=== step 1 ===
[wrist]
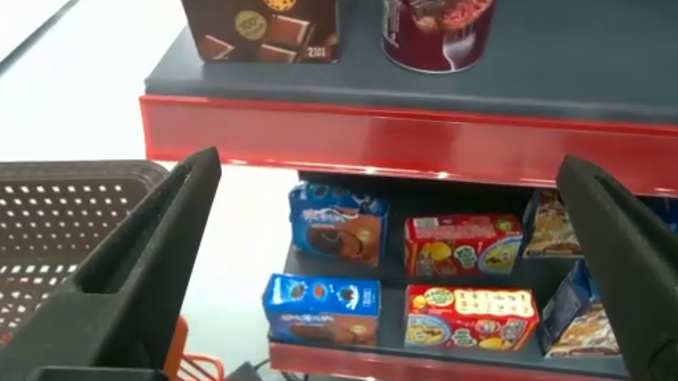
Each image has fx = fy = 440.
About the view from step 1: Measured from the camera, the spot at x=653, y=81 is 260 millimetres away.
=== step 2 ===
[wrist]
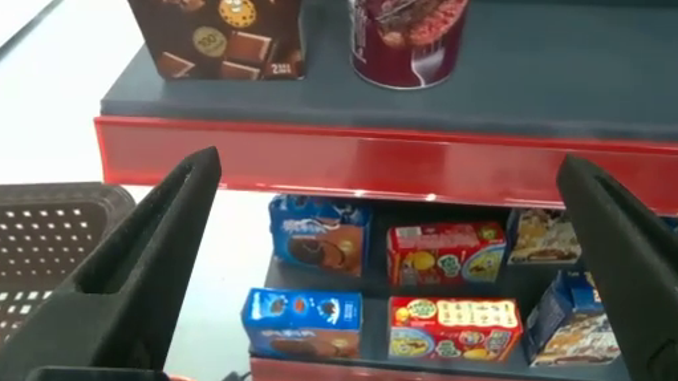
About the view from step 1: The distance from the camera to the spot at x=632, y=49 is 282 millimetres.
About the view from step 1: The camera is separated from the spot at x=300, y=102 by 258 millimetres.
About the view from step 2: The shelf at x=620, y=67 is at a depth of 272 millimetres.
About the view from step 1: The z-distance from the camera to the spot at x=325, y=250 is 641 millimetres.
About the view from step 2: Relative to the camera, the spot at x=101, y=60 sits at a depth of 1785 millimetres.
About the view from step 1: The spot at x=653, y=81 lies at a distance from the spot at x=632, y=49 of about 35 millimetres.
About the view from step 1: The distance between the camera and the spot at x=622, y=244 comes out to 96 millimetres.
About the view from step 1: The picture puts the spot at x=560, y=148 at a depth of 230 millimetres.
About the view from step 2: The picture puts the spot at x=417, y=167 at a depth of 234 millimetres.
